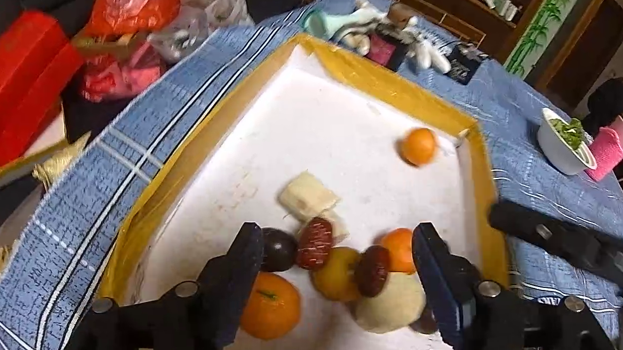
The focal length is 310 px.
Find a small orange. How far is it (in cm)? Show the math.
Location: (418, 147)
Edges: (407, 134), (432, 159)
Size in pixels = sqrt((432 - 407)**2 + (159 - 134)**2) = 35 px
Actual size ~ 3.4 cm
Distance from the camera = focal length * actual size / size in pixels = 310 * 3.4 / 35 = 30.1 cm
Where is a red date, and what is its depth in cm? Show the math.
Location: (315, 241)
Edges: (299, 239), (330, 247)
Size in pixels = sqrt((330 - 299)**2 + (247 - 239)**2) = 32 px
Actual size ~ 1.7 cm
Distance from the camera = focal length * actual size / size in pixels = 310 * 1.7 / 32 = 16.5 cm
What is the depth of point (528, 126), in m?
0.496
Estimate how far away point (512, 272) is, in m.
0.223
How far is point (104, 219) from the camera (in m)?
0.135
